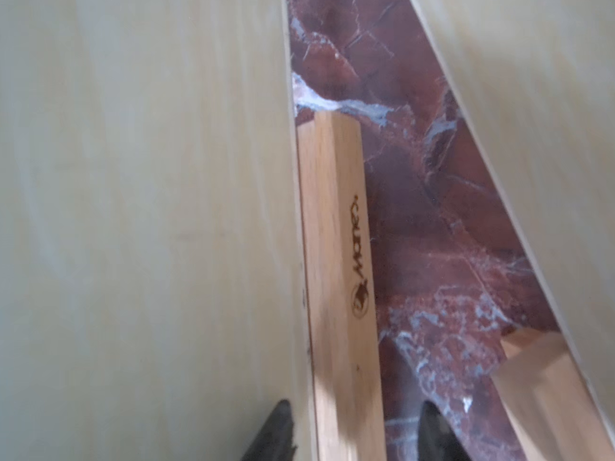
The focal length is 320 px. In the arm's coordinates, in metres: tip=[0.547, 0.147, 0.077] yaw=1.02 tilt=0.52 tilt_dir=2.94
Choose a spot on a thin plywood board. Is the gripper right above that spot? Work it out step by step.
Thin plywood board: at (599, 145)
Spot straight below the gripper: (359, 402)
Offset right in the image ≈ 0.056 m
Offset up in the image ≈ 0.068 m
Image right, in the arm's axes = (cos(yaw), sin(yaw)) = (cos(1.02), sin(1.02)) = (0.523, 0.852)
Image up, in the arm's axes = (-sin(yaw), cos(yaw)) = (-0.852, 0.523)
Move = offset right × image right + offset up × image up = 0.056 × (0.523, 0.852) + 0.068 × (-0.852, 0.523) = (-0.029, 0.083) m
Goal = tip + move = (0.547, 0.147) + (-0.029, 0.083) = (0.518, 0.230) m
Length of the move = √((-0.029)² + 0.083²) = 0.088 m
Lined up (within 0.02 m)? 0.088 ≥ 0.02, so no
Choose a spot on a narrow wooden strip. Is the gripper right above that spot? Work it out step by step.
Narrow wooden strip: at (333, 191)
Spot straight below the gripper: (359, 402)
Offset right in the image ≈ -0.008 m
Offset up in the image ≈ 0.063 m
Image right, in the arm's axes = (cos(yaw), sin(yaw)) = (cos(1.02), sin(1.02)) = (0.523, 0.852)
Image up, in the arm's axes = (-sin(yaw), cos(yaw)) = (-0.852, 0.523)
Move = offset right × image right + offset up × image up = -0.008 × (0.523, 0.852) + 0.063 × (-0.852, 0.523) = (-0.058, 0.026) m
Goal = tip + move = (0.547, 0.147) + (-0.058, 0.026) = (0.489, 0.173) m
Length of the move = √((-0.058)² + 0.026²) = 0.064 m
Lined up (within 0.02 m)? 0.064 ≥ 0.02, so no
